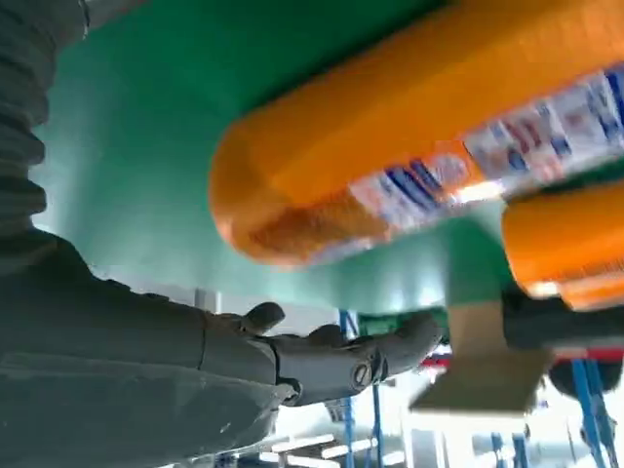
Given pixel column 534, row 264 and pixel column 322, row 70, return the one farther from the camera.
pixel column 534, row 264
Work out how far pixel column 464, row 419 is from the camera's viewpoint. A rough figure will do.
68cm
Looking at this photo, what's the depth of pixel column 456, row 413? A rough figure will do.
69cm
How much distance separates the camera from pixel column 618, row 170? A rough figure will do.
29cm
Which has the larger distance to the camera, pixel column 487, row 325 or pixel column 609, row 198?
pixel column 487, row 325
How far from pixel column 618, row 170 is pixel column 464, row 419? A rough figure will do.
53cm
